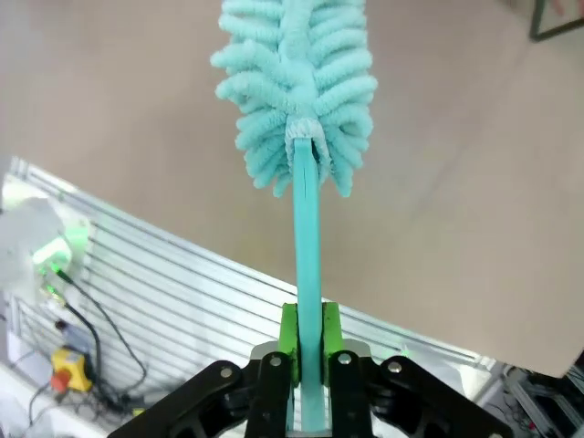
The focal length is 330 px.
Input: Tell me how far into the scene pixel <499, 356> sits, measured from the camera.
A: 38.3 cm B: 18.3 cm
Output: A: 38.3 cm
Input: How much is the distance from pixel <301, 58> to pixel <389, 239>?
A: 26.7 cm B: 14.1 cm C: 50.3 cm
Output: A: 26.7 cm
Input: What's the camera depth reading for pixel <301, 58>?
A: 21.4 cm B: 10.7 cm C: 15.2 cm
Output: B: 10.7 cm
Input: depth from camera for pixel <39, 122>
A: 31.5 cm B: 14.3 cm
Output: A: 31.5 cm
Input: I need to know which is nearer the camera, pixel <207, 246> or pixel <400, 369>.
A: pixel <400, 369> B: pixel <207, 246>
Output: A: pixel <400, 369>
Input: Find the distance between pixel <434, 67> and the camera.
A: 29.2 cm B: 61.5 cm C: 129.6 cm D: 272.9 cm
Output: A: 29.2 cm
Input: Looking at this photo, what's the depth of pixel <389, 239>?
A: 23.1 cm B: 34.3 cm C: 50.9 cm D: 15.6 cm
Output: B: 34.3 cm
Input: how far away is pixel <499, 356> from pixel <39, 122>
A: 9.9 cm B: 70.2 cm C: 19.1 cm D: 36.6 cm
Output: B: 70.2 cm
